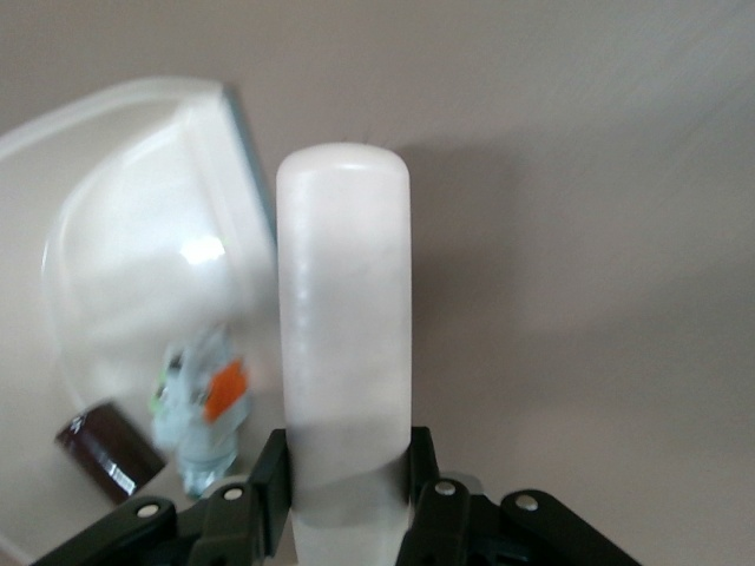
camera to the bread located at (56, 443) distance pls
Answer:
Bread not visible
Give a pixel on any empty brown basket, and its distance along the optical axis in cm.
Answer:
Empty brown basket not visible
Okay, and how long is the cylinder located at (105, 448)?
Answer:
Approx. 5.3 cm
